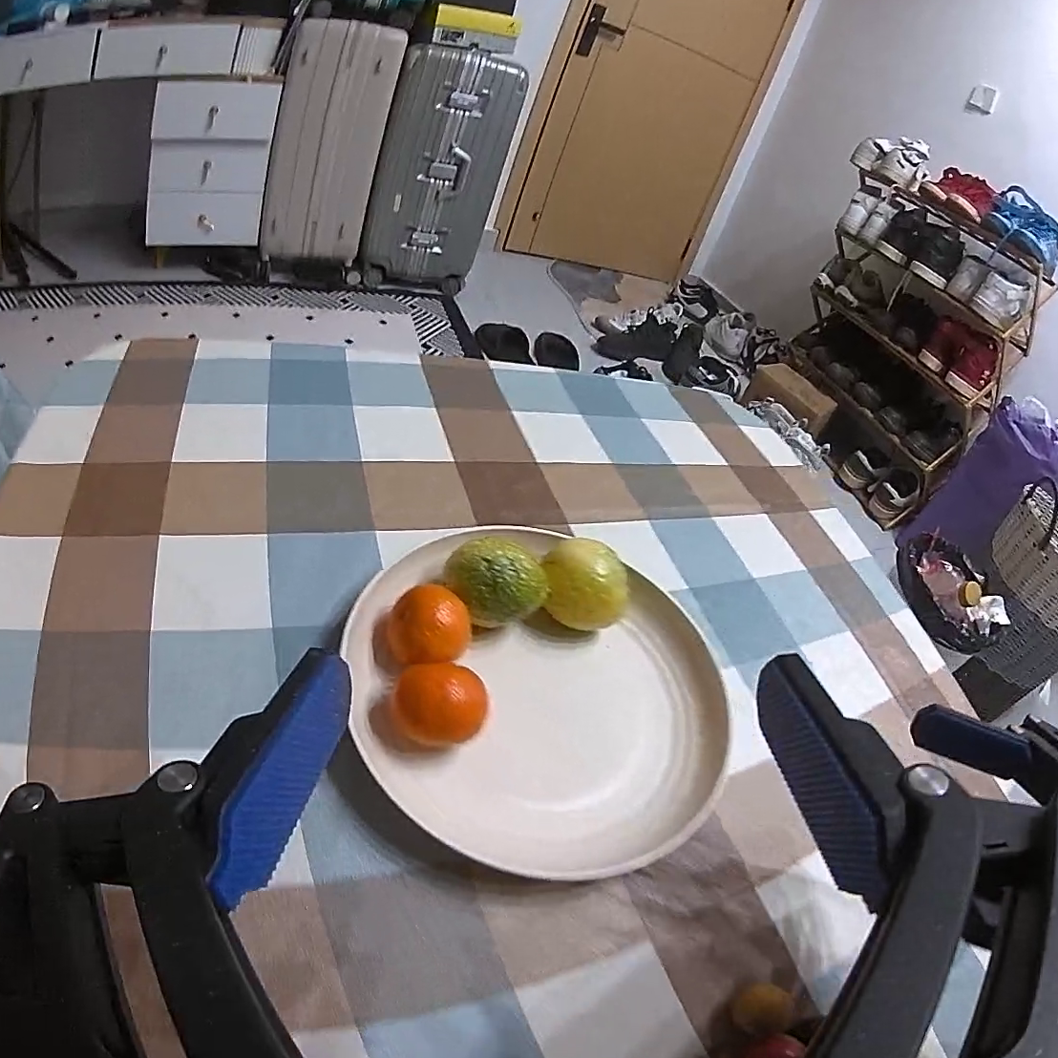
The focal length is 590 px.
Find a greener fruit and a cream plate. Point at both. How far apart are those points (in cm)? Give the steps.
Greener fruit: at (501, 584), depth ≈ 27.3 cm
Cream plate: at (597, 762), depth ≈ 25.9 cm
Offset across the image ≈ 9.7 cm
Depth offset = 27.3 − 25.9 = 1.4 cm
Straight-line distance = √(offset across the image² + depth offset²) = √(9.7² + 1.4²) = 9.8 cm
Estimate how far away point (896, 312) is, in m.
1.435
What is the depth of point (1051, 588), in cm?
79.1
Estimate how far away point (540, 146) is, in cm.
188.5
